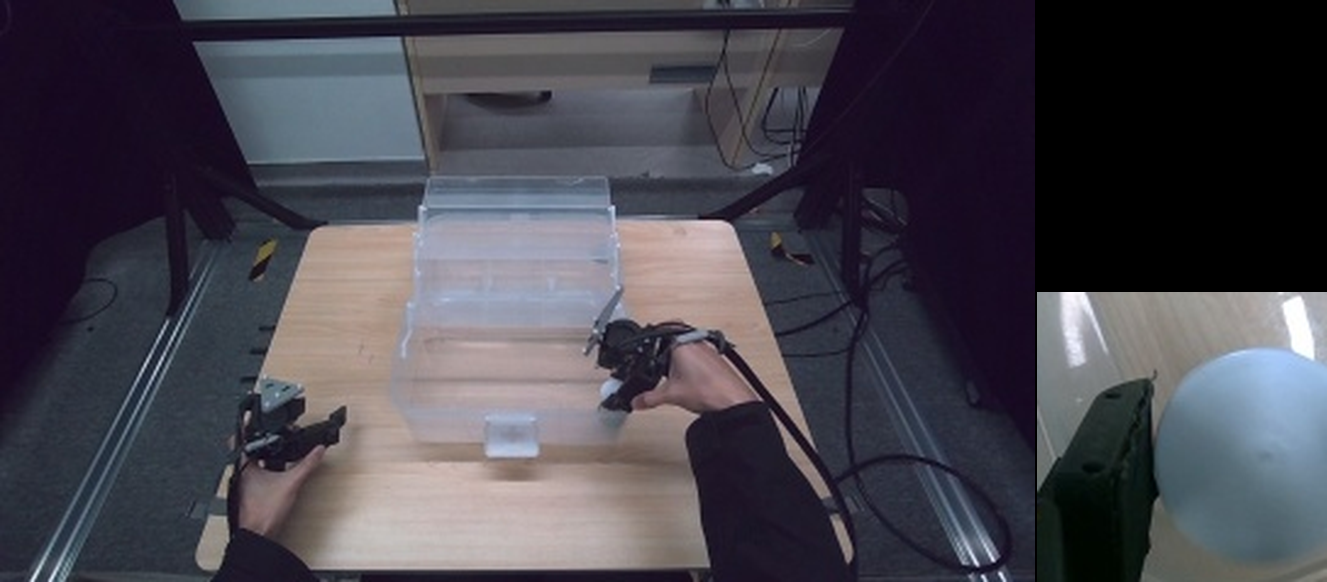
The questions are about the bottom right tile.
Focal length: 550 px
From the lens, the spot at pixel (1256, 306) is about 18.3 cm away.
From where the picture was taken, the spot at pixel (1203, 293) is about 18.3 cm away.
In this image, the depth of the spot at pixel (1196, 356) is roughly 18.6 cm.
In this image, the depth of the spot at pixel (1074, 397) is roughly 18.9 cm.
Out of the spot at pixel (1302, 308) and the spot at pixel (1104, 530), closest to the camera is the spot at pixel (1104, 530).
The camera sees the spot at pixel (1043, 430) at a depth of 19.0 cm.
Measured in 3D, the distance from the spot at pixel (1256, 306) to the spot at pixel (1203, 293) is 1.8 cm.
